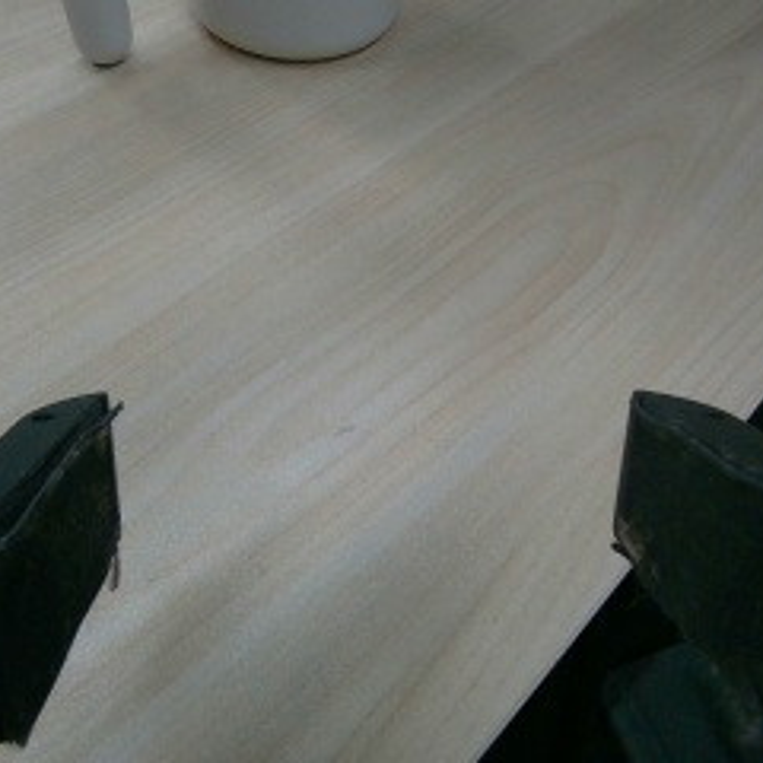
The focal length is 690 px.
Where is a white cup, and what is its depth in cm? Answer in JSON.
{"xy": [294, 30], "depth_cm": 20.4}
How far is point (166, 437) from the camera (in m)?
0.142
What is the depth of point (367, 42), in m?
0.214
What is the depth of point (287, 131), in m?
0.197
